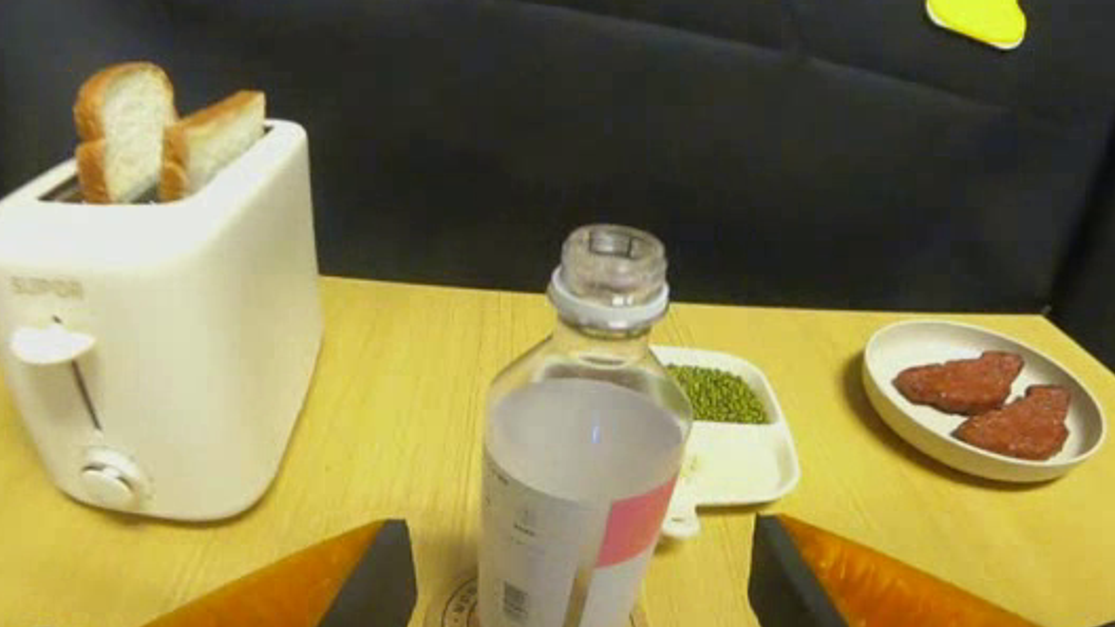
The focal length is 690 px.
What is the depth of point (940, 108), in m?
0.700
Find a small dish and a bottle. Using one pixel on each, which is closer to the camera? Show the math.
Small dish: pixel (752, 452), depth ≈ 37.7 cm
Bottle: pixel (579, 478), depth ≈ 16.9 cm
Depths: 16.9 < 37.7
Answer: bottle
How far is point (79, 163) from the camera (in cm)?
26.2
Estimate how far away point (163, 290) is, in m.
0.216
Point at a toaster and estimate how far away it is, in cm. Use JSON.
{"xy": [157, 340], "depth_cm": 21.9}
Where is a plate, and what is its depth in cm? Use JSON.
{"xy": [985, 400], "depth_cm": 44.3}
